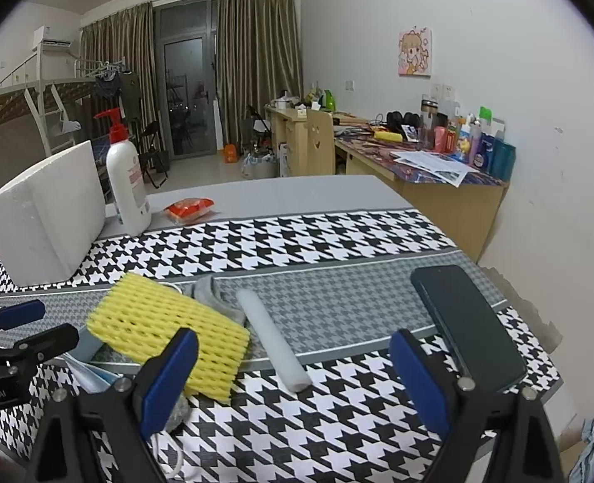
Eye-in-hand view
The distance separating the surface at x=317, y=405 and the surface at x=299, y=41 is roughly 160.6 in.
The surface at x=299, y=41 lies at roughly 113.1 in from the camera.
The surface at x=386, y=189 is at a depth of 19.6 in.
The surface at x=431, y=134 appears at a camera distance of 36.6 in.
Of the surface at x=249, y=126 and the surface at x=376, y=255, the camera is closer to the surface at x=376, y=255.
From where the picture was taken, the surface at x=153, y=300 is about 6.4 in away.
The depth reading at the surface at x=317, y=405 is 6.1 in.
